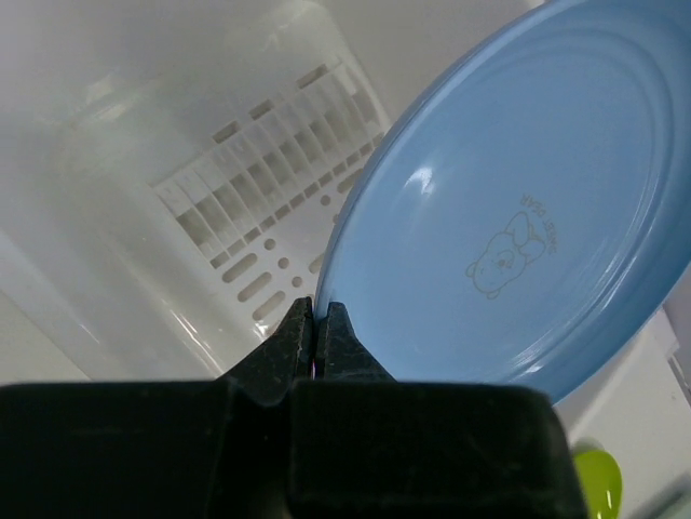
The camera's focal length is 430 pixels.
Q1. Tell me which of pixel x=574, y=441 and pixel x=400, y=183 is more distant from the lens.
A1. Pixel x=574, y=441.

Q2. Distance from camera to pixel x=417, y=214: does it exceed 33 cm?
A2. No.

Q3. Camera-to-pixel x=677, y=319 range, in cm?
A3. Around 61.1 cm.

Q4. How distant is pixel x=400, y=183 from pixel x=134, y=363, in cm?
A4. Around 25.9 cm.

Q5. Say which is nearer to the lens: pixel x=134, y=363 or pixel x=522, y=76.
A5. Pixel x=522, y=76.

Q6. What's the depth to pixel x=159, y=60, in cm?
A6. Around 27.0 cm.

Q7. Distance of pixel x=159, y=60 relative to pixel x=677, y=319, in cm?
A7. Around 73.1 cm.

